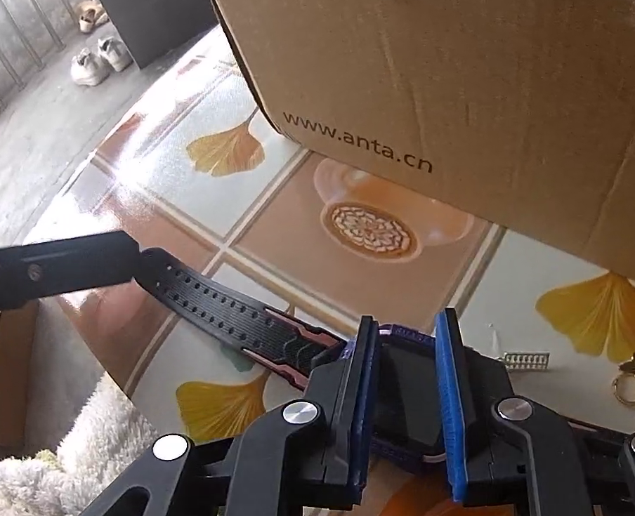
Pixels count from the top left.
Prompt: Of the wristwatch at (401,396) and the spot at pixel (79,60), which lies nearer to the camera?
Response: Should be the wristwatch at (401,396).

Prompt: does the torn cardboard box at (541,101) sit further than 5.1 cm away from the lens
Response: yes

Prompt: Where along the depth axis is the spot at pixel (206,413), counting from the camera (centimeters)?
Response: Around 16.0 cm.

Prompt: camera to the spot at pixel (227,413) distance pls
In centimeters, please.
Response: It's about 15.8 cm away.

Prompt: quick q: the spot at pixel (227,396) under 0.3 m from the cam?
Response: yes

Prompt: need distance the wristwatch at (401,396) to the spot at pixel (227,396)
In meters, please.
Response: Around 0.073 m, point to point.

